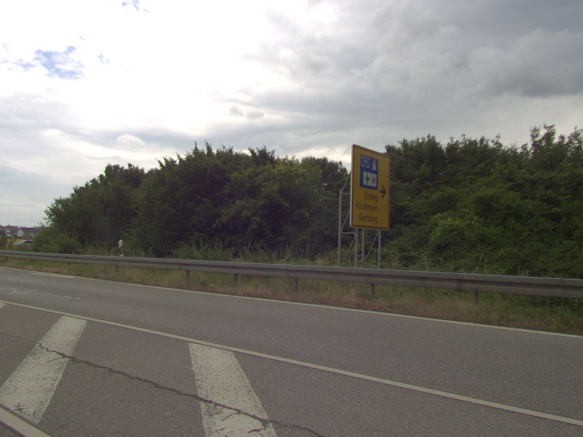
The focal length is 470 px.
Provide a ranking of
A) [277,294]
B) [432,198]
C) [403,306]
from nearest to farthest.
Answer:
[403,306]
[277,294]
[432,198]

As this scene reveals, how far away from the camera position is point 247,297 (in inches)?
435

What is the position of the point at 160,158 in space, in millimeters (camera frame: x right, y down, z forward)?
(-7748, -3481, 27154)

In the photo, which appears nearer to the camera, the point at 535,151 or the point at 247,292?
the point at 247,292

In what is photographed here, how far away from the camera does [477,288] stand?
878 cm

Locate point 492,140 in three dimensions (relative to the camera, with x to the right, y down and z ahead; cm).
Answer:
(925, -353, 2286)

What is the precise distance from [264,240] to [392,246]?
270 inches

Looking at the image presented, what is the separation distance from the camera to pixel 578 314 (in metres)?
7.74

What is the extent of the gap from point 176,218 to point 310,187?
22.9ft

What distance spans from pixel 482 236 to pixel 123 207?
2611 centimetres

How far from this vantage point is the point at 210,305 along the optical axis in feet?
32.6

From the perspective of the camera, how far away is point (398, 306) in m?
9.26

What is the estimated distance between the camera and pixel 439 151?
2295 cm

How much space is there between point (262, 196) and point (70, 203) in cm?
2231

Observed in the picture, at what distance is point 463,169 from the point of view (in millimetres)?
22114

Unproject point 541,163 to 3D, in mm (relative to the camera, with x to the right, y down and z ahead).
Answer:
(10512, -2266, 21041)

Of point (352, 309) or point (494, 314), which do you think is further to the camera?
point (352, 309)

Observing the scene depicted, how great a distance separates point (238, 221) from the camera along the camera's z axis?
74.4 feet

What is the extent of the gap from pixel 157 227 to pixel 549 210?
57.3ft

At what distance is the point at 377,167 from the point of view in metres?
12.7

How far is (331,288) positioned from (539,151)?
16108mm

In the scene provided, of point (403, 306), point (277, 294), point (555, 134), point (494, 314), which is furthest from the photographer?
point (555, 134)

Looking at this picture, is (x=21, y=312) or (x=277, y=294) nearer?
(x=21, y=312)
